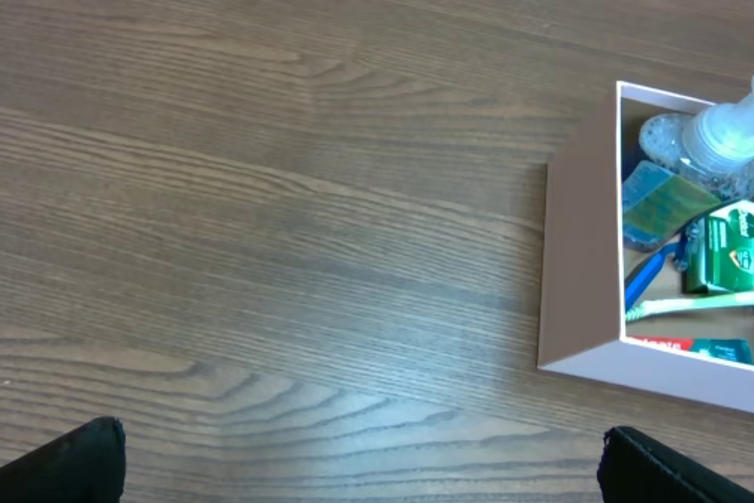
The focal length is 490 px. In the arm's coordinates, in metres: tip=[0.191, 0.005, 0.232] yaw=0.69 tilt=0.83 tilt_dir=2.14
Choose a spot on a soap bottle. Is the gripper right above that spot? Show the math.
Soap bottle: at (688, 166)
Where the gripper would land: (313, 452)
Error right in the image ≈ 0.226 m
Error up in the image ≈ 0.173 m
Image right, in the arm's axes = (cos(yaw), sin(yaw)) = (cos(0.69), sin(0.69)) = (0.771, 0.637)
Image up, in the arm's axes = (-sin(yaw), cos(yaw)) = (-0.637, 0.771)
Move = error right × image right + error up × image up = 0.226 × (0.771, 0.637) + 0.173 × (-0.637, 0.771) = (0.064, 0.277) m
Goal = tip + move = (0.191, 0.005) + (0.064, 0.277) = (0.255, 0.282) m
Length of the move = √(0.064² + 0.277²) = 0.284 m
Lined up (within 0.02 m)? 0.284 ≥ 0.02, so no
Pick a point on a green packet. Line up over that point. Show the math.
Green packet: at (726, 261)
Where the gripper would land: (313, 452)
Error right in the image ≈ 0.312 m
Error up in the image ≈ 0.143 m
Image right, in the arm's axes = (cos(yaw), sin(yaw)) = (cos(0.69), sin(0.69)) = (0.771, 0.637)
Image up, in the arm's axes = (-sin(yaw), cos(yaw)) = (-0.637, 0.771)
Move = error right × image right + error up × image up = 0.312 × (0.771, 0.637) + 0.143 × (-0.637, 0.771) = (0.149, 0.309) m
Goal = tip + move = (0.191, 0.005) + (0.149, 0.309) = (0.340, 0.314) m
Length of the move = √(0.149² + 0.309²) = 0.343 m
Already lined up (within 0.02 m)? 0.343 ≥ 0.02, so no
